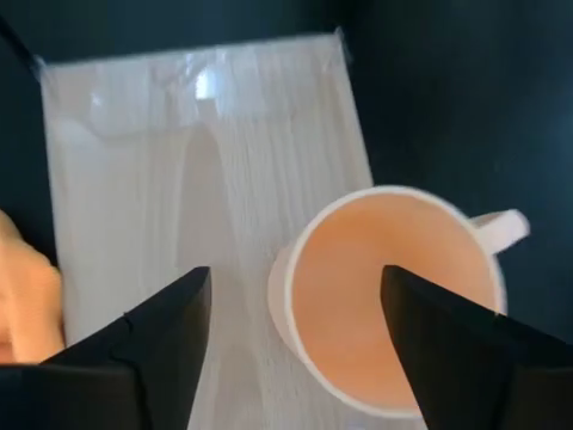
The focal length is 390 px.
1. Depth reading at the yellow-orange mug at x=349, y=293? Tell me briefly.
Depth: 23.7 cm.
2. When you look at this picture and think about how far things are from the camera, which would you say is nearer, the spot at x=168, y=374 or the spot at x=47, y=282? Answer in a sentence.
The nearer one is the spot at x=168, y=374.
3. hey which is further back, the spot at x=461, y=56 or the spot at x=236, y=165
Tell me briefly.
the spot at x=461, y=56
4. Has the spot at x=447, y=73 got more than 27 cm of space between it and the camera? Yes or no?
yes
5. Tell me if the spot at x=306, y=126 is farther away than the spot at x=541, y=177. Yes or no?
no
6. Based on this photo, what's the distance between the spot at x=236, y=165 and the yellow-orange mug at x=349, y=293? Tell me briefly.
About 10.7 cm apart.
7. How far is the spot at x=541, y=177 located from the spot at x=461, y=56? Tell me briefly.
Roughly 12.0 cm in a straight line.
